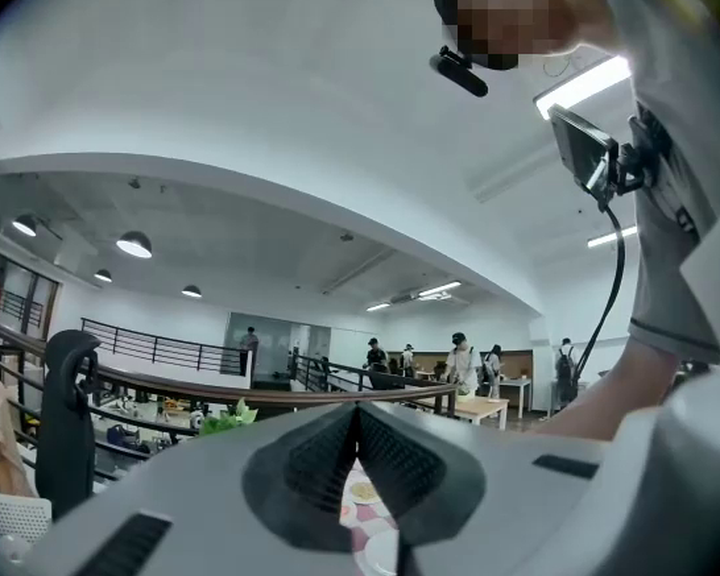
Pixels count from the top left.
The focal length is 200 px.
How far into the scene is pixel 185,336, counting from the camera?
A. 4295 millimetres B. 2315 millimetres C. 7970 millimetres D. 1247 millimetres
A
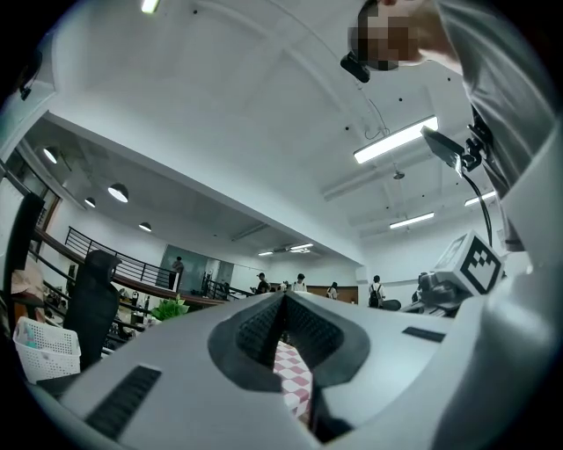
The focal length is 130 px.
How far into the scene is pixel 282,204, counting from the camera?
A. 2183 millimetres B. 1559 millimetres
A
